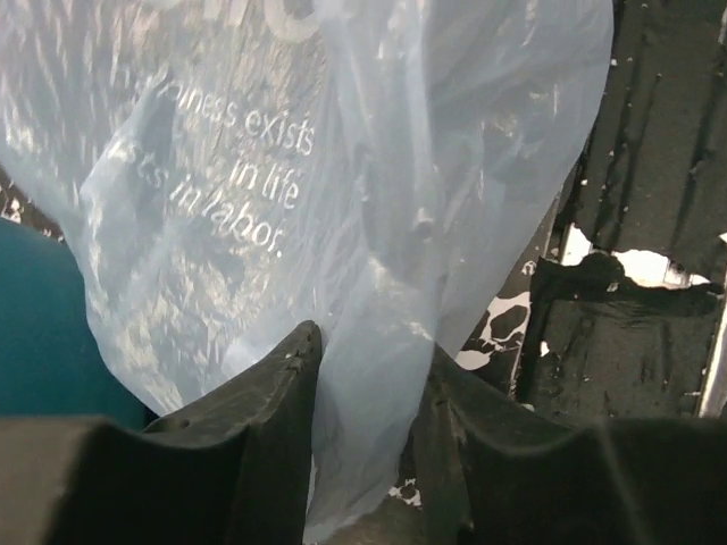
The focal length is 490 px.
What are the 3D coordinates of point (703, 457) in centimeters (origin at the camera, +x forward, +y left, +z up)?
(3.1, -2.2, -1.2)

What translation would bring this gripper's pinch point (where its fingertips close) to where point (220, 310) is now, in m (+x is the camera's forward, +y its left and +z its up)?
(0.017, 0.048, 0.006)

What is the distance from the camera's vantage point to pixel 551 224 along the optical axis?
209mm

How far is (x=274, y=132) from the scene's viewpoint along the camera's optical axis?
169mm

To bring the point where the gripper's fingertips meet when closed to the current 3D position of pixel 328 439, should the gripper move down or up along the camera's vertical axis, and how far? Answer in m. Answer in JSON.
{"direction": "down", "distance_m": 0.023}

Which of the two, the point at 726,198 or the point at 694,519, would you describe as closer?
the point at 694,519

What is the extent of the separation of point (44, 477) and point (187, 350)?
143 mm

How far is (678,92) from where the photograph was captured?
19.8 cm

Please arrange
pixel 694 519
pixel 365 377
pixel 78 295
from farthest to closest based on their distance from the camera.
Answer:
pixel 78 295, pixel 365 377, pixel 694 519

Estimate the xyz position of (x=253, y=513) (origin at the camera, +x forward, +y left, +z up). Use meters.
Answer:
(0.074, 0.017, -0.037)

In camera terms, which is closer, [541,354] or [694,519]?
[694,519]

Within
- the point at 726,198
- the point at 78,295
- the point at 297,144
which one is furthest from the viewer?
the point at 78,295

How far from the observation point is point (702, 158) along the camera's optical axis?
0.632 ft

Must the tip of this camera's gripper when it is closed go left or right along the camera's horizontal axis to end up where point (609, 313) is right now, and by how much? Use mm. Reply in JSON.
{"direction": "right", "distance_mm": 100}

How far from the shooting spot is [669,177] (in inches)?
7.70

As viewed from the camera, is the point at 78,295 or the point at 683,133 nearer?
the point at 683,133

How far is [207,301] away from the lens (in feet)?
0.555

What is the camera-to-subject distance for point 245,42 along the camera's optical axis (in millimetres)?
174

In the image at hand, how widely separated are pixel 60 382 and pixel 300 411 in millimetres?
129

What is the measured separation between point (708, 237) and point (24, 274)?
0.273m

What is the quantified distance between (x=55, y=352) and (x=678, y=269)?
0.246 meters

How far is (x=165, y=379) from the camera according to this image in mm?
170

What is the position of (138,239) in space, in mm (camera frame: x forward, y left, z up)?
(178, 81, 12)

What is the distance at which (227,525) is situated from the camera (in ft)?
0.202

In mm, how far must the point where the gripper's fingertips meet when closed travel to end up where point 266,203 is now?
57

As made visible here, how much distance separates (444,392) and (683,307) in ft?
0.476

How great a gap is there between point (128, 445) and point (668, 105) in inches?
9.08
